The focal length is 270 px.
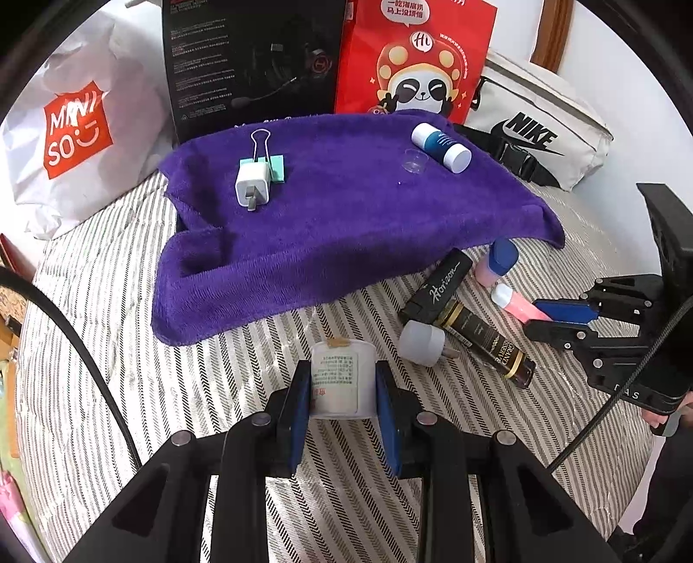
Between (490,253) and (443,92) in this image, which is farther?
(443,92)

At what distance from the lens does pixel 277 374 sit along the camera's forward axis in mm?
140

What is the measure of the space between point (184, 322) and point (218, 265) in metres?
0.04

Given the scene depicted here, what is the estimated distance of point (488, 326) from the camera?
0.512 feet

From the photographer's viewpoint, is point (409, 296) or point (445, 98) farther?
point (445, 98)

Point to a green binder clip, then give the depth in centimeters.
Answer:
(274, 167), 21.5 centimeters

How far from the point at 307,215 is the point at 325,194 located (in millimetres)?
33

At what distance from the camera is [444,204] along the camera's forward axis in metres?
0.23

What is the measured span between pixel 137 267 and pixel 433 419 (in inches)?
8.87

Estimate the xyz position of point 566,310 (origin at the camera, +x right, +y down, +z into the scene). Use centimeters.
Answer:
(17.3, 0.8, 15.0)

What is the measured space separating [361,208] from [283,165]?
0.10 metres

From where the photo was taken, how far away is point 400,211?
21.5cm

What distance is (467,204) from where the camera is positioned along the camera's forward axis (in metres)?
0.24

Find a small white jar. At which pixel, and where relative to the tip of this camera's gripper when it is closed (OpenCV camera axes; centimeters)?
[342,377], offset (0.1, -0.6, -3.4)

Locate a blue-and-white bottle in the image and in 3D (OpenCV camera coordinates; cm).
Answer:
(441, 146), at (11.6, -17.8, 25.6)

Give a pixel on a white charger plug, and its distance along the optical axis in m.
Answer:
(252,187), 0.187 m

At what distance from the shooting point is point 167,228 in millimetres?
193

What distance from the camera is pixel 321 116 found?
0.830 feet

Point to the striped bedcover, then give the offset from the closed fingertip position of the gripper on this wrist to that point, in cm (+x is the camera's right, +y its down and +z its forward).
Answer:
(130, 368), offset (-13.8, 1.0, -0.2)

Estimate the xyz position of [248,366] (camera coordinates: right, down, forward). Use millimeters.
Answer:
(-52, 37, 140)

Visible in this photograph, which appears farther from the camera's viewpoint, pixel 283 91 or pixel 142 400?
pixel 283 91

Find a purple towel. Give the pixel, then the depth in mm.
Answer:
[347, 225], 198 mm

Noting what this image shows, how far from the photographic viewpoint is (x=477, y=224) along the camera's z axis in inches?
6.97
